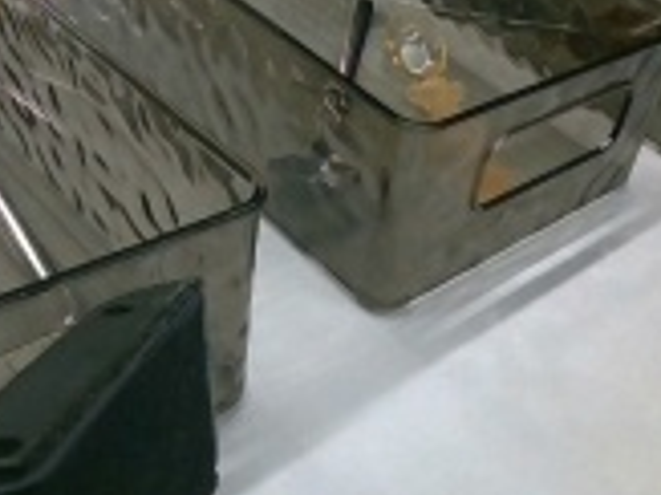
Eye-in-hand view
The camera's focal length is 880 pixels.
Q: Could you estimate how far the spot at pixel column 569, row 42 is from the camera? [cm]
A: 37.4 centimetres
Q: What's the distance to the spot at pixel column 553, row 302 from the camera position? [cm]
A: 31.0 centimetres
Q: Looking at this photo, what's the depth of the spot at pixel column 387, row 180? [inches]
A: 10.4 inches
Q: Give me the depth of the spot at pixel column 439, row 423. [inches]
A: 10.4 inches
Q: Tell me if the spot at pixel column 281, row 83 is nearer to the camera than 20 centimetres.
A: no
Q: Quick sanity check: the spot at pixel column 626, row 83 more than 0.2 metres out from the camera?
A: yes
